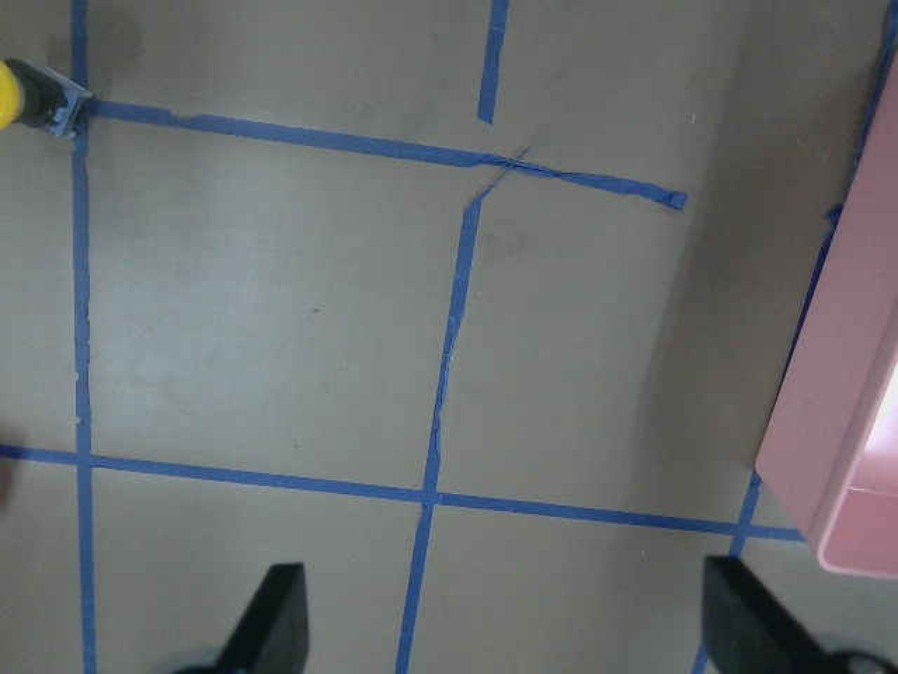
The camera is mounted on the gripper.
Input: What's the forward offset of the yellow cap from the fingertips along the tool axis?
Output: Approximately 0.17 metres.
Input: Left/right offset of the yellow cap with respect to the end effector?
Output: That's 0.23 metres left.
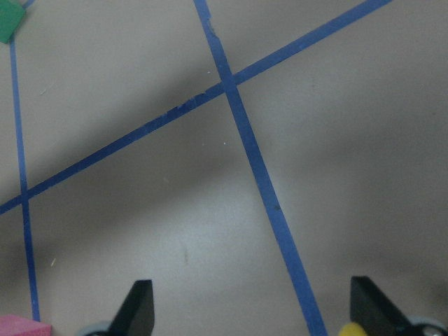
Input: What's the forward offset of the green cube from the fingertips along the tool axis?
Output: Approximately 0.24 metres.
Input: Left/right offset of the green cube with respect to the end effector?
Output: That's 0.27 metres left.
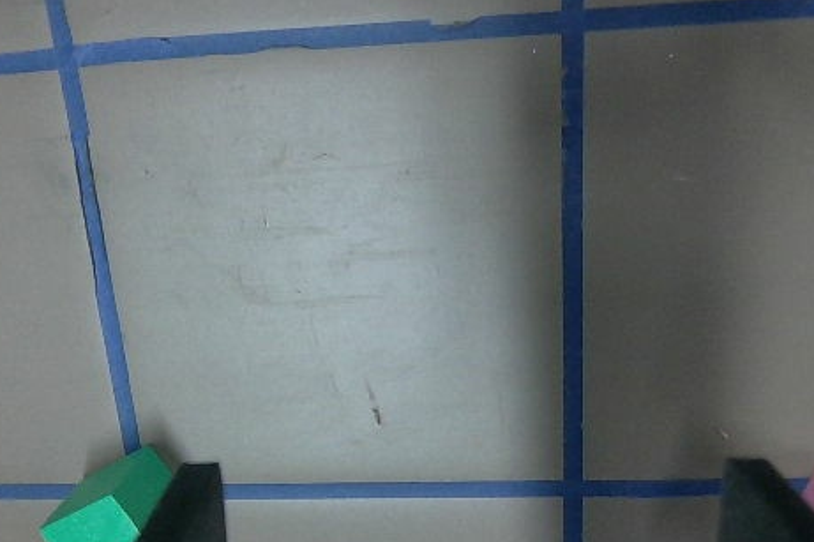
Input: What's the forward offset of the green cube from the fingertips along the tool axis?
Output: Approximately 0.22 metres.
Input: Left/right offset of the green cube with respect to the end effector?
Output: That's 0.17 metres left.
